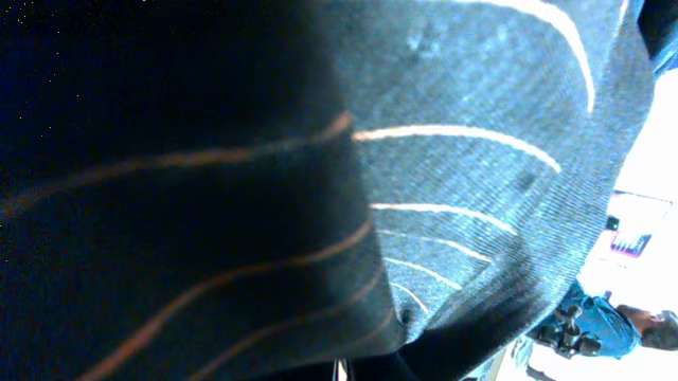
Please give the horizontal and the vertical move that line up the jaws with the cloth at x=309, y=174. Reply in plain English.
Roughly 0.5 cm left and 4.8 cm up.
